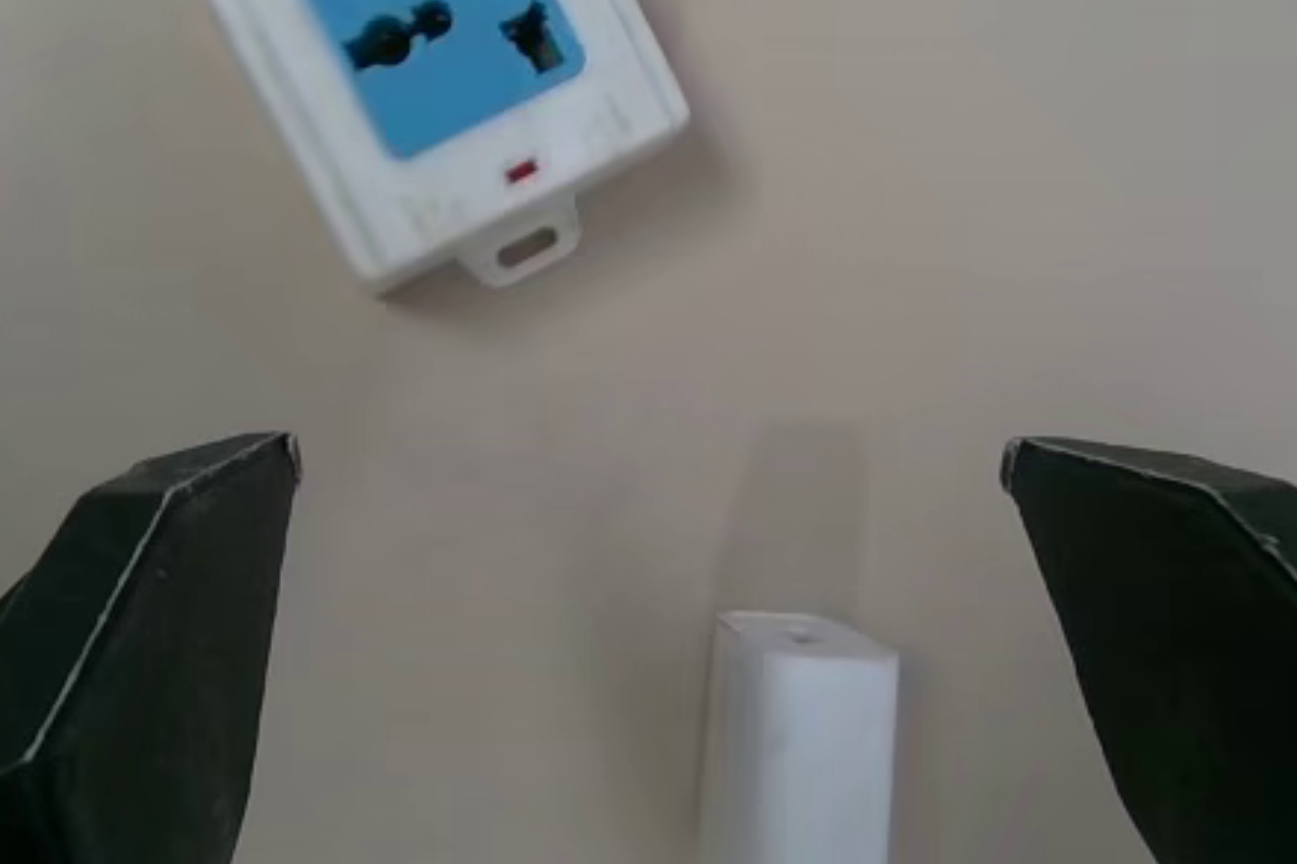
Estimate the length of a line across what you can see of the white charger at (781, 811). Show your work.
Actual span ≈ 3.3 cm
Endpoints: (703, 806), (891, 818)
Span in the image = √((891 - 703)² + (818 - 806)²) = 188 px
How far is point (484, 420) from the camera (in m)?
0.205
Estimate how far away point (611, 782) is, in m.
0.209
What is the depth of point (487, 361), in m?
0.205
